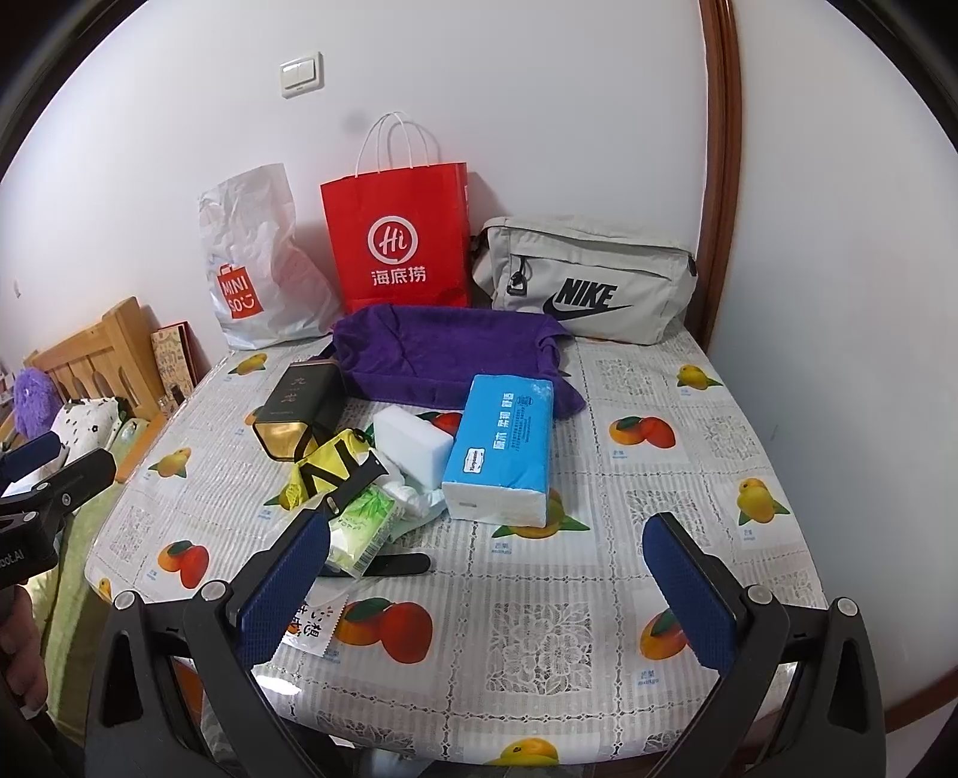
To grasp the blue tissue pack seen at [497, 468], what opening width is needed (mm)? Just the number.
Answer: 85
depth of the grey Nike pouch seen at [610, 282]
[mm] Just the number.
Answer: 521
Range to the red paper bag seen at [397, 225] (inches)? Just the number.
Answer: 20.8
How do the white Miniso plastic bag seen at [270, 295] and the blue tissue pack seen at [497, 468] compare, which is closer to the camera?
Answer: blue tissue pack
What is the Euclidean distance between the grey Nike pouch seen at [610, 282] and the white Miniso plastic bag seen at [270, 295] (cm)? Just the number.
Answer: 54.5
